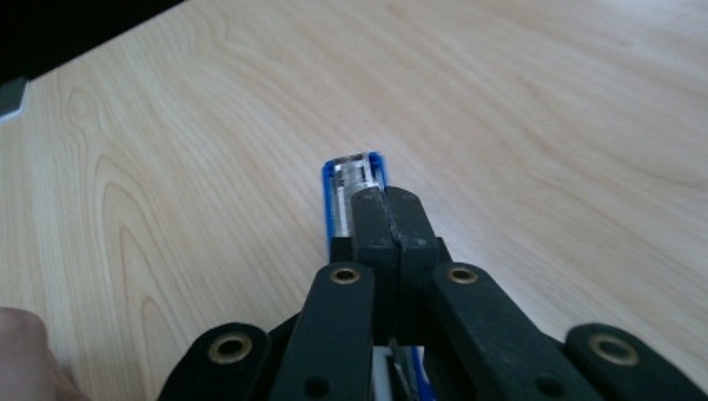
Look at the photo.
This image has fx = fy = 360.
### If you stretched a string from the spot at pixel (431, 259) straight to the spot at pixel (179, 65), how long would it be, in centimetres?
about 27.6 cm

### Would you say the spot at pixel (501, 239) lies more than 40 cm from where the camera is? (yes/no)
no

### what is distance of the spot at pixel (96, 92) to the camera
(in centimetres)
about 27.9 cm

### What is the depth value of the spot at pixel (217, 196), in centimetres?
about 19.7 cm

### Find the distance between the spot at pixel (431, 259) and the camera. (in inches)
about 2.9 in

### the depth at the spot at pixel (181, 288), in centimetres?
about 17.1 cm

